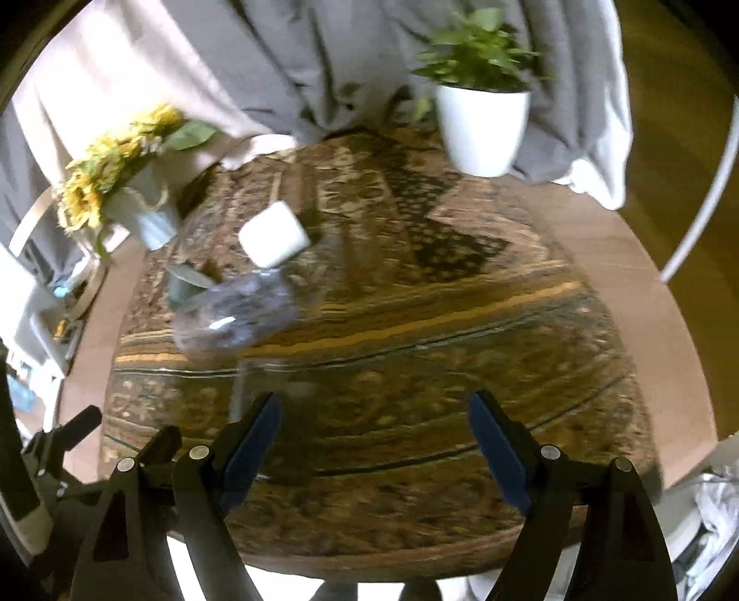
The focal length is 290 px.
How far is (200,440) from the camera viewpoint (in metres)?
0.23

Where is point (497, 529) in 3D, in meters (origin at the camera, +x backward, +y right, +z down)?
(-0.158, 0.096, 0.164)

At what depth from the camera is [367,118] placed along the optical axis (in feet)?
1.38

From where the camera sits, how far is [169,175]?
16.77 inches

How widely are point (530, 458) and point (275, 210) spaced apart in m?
0.32

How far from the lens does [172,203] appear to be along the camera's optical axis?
16.88 inches

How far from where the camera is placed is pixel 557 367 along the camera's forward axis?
0.718 feet

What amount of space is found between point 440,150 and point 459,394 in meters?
0.41

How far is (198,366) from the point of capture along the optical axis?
27.8cm

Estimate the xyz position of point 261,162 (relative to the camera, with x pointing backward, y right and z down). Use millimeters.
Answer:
(-497, -232, -322)

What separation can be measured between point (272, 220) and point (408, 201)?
186 mm

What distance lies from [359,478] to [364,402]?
6.5 centimetres

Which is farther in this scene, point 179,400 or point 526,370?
point 179,400

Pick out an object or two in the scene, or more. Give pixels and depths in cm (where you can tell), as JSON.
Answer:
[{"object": "white cup", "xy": [273, 234], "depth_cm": 29.8}, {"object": "clear patterned glass", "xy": [236, 315]}, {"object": "white plant pot", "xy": [483, 125], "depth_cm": 30.0}]

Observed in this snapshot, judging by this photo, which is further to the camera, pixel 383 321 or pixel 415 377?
pixel 383 321

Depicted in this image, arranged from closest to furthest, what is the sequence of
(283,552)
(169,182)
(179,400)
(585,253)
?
(283,552) → (179,400) → (585,253) → (169,182)

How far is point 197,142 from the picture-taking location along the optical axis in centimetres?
35.5

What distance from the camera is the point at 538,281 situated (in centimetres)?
27.0
